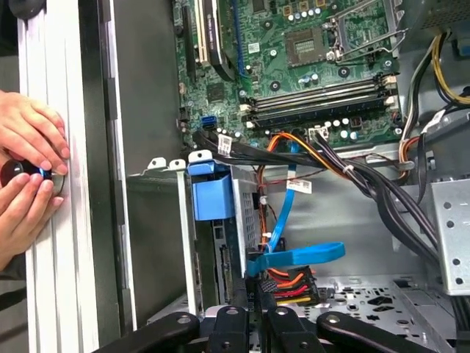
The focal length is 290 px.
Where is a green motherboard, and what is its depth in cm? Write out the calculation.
Position in the image: (280, 43)
Edges: (179, 74), (397, 73)
Apparent size = sqrt((397 - 179)^2 + (74 - 73)^2) = 218 px
Physical size: about 25.1 cm
Distance = focal length * physical size / apparent size = 290 * 25.1 / 218 = 33.4 cm
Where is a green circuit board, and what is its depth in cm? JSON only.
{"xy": [276, 29], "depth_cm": 33.9}
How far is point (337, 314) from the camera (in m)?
0.110
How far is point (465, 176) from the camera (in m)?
0.190
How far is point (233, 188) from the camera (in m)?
0.207
